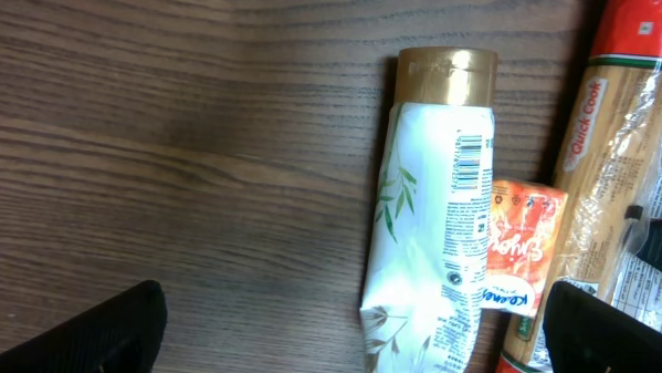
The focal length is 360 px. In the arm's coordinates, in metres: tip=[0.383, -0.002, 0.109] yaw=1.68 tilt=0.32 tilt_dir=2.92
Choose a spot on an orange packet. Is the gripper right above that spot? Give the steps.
Orange packet: at (528, 205)
Where the gripper would land: (327, 201)
Offset right in the image: about 0.107 m
Offset up in the image: about 0.002 m
Image right, in the arm's axes = (cos(yaw), sin(yaw)) = (cos(1.68), sin(1.68)) = (-0.109, 0.994)
Image up, in the arm's axes = (-sin(yaw), cos(yaw)) = (-0.994, -0.109)
Move = offset right * image right + offset up * image up = 0.107 * (-0.109, 0.994) + 0.002 * (-0.994, -0.109) = (-0.014, 0.106) m
Goal = tip + move = (0.383, -0.002) + (-0.014, 0.106) = (0.369, 0.104) m
Length of the move = sqrt((-0.014)^2 + 0.106^2) = 0.107 m
Lined up (within 0.02 m)? 0.107 >= 0.02, so no
